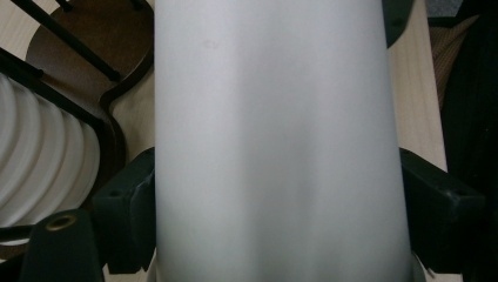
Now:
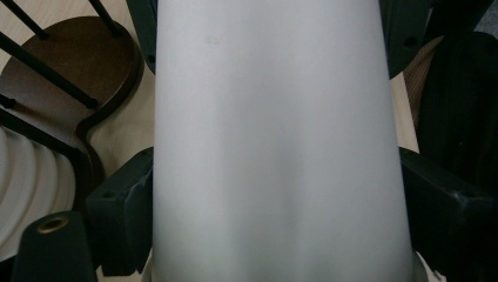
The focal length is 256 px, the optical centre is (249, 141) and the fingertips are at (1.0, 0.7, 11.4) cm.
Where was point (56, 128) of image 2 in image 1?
[82, 99]
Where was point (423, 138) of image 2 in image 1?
[447, 123]
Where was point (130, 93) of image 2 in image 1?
[151, 67]
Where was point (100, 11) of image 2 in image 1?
out of view
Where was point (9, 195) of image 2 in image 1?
[42, 160]
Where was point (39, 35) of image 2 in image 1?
[64, 7]
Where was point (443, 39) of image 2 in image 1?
[477, 19]
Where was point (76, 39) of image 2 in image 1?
[99, 11]
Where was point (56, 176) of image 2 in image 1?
[83, 145]
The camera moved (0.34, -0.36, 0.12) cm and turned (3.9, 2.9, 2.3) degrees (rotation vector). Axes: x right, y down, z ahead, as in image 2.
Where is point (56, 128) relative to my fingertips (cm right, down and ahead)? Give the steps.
Same point in image 1: (82, 99)
Lens distortion: small
Without the rotation = (82, 99) rotated by (-3.9, -2.9, -2.3) degrees = (63, 123)
Parallax in x = 63 - 56 = 7 px, too small to triangulate
Depth ≈ 17.3 cm
Right of the camera ≈ -13.2 cm
Down from the camera ≈ -0.9 cm
From the fingertips = (right, down, depth) - fingertips = (-13.2, -0.9, 17.3) - (1.0, 0.7, 11.4) = (-14.2, -1.6, 5.9) cm
Between the fingers? no
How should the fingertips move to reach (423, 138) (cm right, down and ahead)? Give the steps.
Same point in image 1: (447, 123)
Lens distortion: small
Without the rotation = (447, 123) rotated by (-3.9, -2.9, -2.3) degrees = (426, 133)
Parallax in y = 133 - 138 = -5 px, too small to triangulate
Depth ≈ 21.5 cm
Right of the camera ≈ 14.8 cm
Down from the camera ≈ -0.3 cm
From the fingertips = (right, down, depth) - fingertips = (14.8, -0.3, 21.5) - (1.0, 0.7, 11.4) = (13.8, -1.0, 10.1) cm
Between the fingers? no
